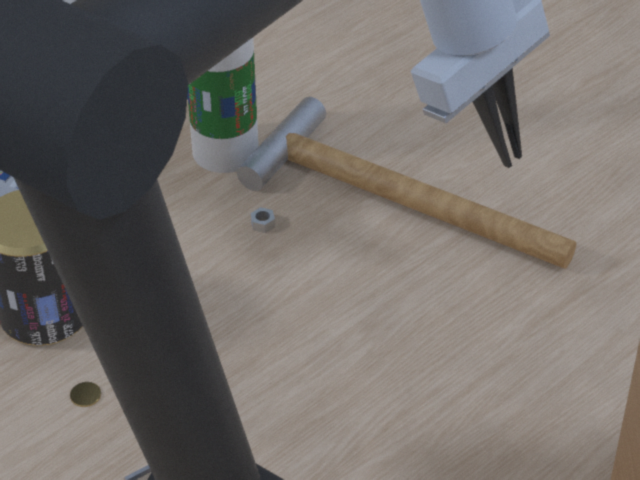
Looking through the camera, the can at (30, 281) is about 118 cm away.
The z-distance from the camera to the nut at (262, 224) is 132 cm.
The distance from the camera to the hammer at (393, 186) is 134 cm.
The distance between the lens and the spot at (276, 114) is 144 cm.
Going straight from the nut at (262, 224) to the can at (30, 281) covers 23 cm.
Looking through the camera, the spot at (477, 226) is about 131 cm away.
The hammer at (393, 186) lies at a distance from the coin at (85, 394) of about 33 cm.
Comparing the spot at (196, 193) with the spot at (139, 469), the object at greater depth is the spot at (196, 193).
